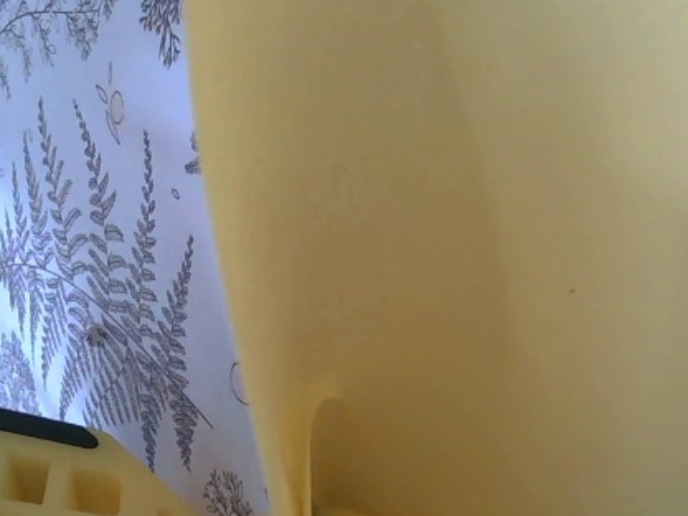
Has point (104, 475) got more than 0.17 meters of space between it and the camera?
No
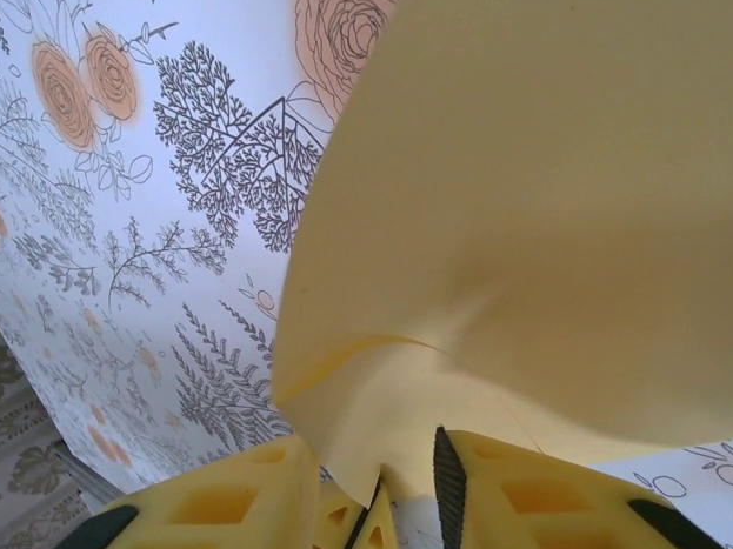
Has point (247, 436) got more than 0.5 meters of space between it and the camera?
No
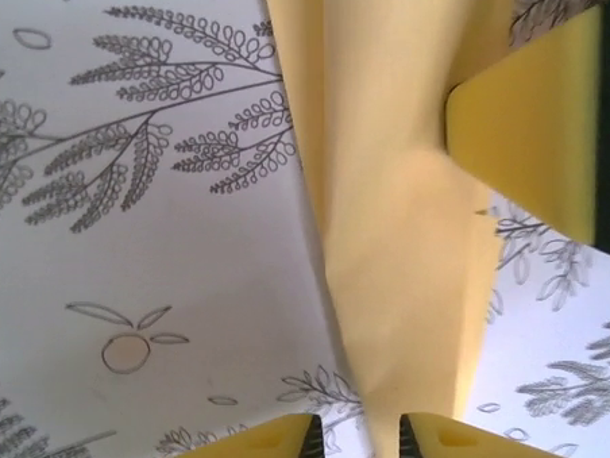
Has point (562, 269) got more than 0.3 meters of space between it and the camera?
No
